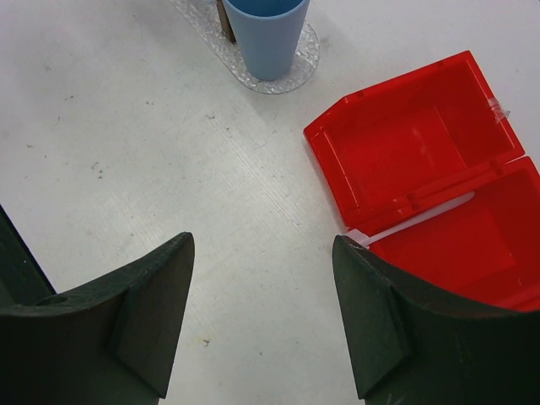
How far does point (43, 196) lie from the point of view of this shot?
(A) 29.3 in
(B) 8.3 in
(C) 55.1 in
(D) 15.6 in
D
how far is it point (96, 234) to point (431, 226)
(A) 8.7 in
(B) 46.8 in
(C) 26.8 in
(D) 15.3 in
D
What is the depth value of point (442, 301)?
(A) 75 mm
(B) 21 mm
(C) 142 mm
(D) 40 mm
A
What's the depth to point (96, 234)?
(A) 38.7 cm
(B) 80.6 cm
A
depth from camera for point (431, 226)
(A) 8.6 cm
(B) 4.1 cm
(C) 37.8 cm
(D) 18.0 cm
C
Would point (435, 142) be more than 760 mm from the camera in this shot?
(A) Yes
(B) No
B
